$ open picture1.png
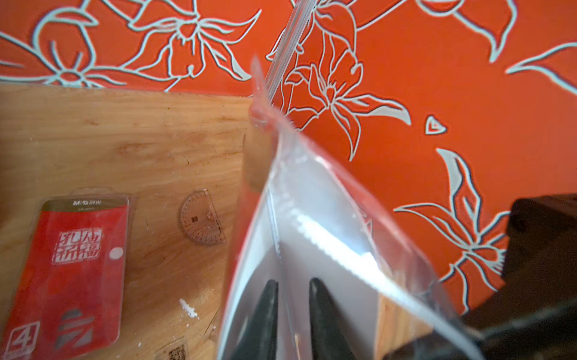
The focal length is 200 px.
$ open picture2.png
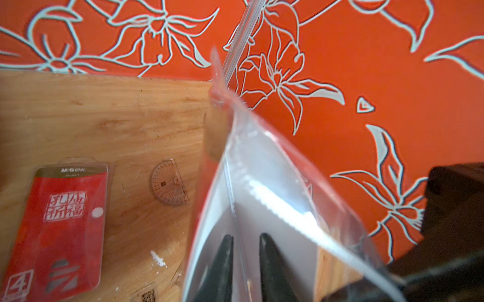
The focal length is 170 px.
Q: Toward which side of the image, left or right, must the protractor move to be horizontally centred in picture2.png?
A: right
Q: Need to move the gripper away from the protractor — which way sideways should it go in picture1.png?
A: right
